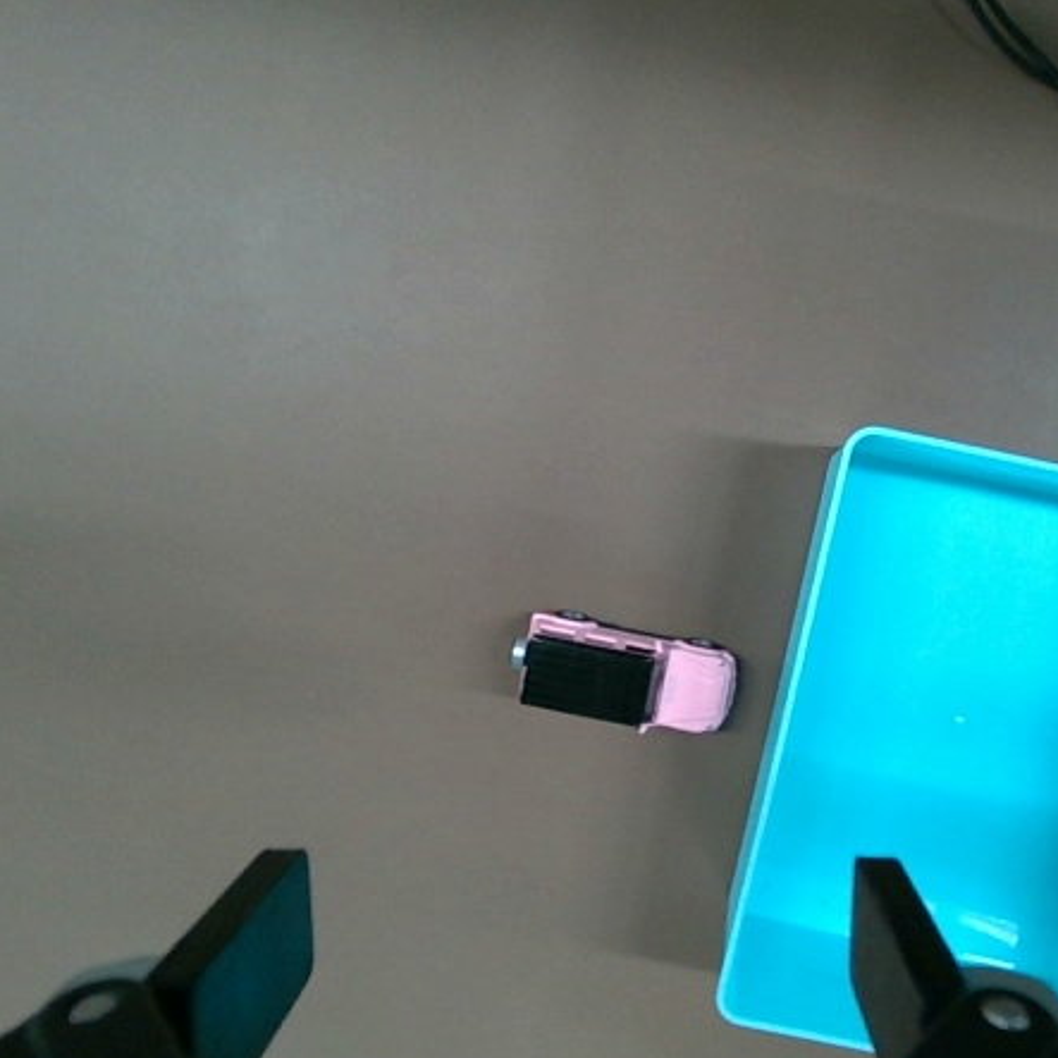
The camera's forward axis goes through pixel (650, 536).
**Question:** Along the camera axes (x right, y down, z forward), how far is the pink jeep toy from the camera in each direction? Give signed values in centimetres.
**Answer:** (-3.7, 7.1, 51.0)

